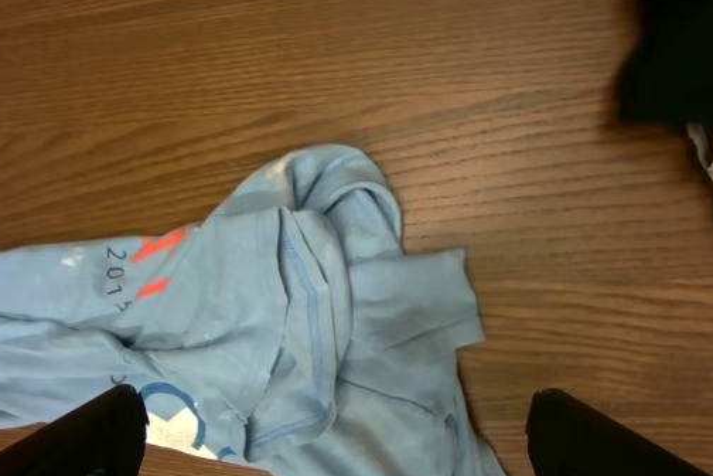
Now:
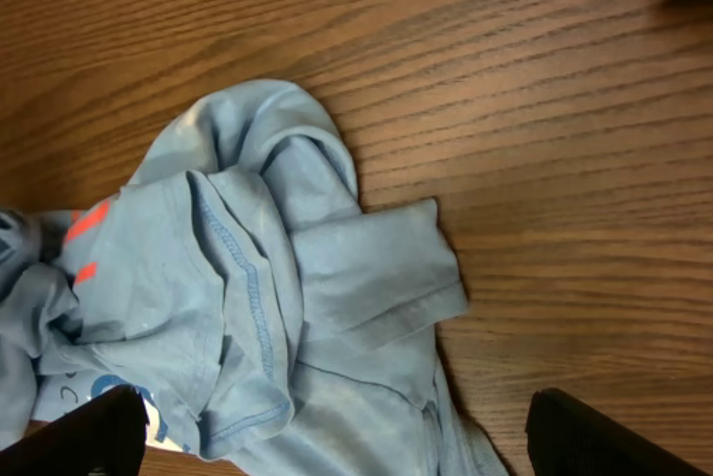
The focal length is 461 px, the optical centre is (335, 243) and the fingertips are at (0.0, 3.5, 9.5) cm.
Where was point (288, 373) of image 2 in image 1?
[335, 383]
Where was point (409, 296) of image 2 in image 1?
[437, 324]
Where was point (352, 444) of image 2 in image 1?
[378, 453]
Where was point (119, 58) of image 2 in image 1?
[188, 117]
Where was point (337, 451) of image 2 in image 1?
[366, 457]
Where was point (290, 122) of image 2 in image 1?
[357, 178]
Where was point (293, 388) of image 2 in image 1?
[335, 398]
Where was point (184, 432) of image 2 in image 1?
[229, 436]
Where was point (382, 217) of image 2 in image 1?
[422, 258]
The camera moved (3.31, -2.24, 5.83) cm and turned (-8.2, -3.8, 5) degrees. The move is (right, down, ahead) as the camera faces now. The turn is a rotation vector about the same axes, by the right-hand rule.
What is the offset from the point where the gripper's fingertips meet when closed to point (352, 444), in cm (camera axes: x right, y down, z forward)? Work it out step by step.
In image 1: (378, 453)
Lens distortion: small
Corrected for the turn = (378, 453) rotated by (8.2, 3.8, -5) degrees = (421, 374)
Parallax in y = 374 - 444 = -70 px
Pixels from centre = 374 - 243 = 131 px
Depth = (focal length * move down - pixels from centre * move ahead) / parallax = (461 * (-2.24) - 131 * 5.83) / (-70) = (-1032.64 - 763.73) / (-70) = -1796.37 / (-70) = 25.7 cm
Right of the camera = (x - centre x) * depth / focal length = (352 - 335) * 25.7 / 461 = 0.9 cm
Down from the camera = (y - centre y) * depth / focal length = (444 - 243) * 25.7 / 461 = 11.2 cm
From the fingertips = (right, down, depth) - fingertips = (0.9, 11.2, 25.7) - (0.0, 3.5, 9.5) = (0.9, 7.7, 16.2) cm
Between the fingers? no
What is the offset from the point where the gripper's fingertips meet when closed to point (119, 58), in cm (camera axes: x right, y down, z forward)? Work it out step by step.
In image 1: (188, 117)
Lens distortion: small
Corrected for the turn = (188, 117) rotated by (8.2, 3.8, -5) degrees = (201, 59)
Parallax in x = 201 - 119 = 82 px
Pixels from centre = 201 - 335 = -134 px
Depth = (focal length * move right - pixels from centre * move ahead) / parallax = (461 * 3.31 - (-134) * 5.83) / 82 = (1525.91 - (-781.22)) / 82 = 2307.13 / 82 = 28.1 cm
Right of the camera ~ -13.4 cm
Down from the camera ~ -11.4 cm
From the fingertips = (right, down, depth) - fingertips = (-13.4, -11.4, 28.1) - (0.0, 3.5, 9.5) = (-13.4, -14.9, 18.6) cm
Between the fingers? no
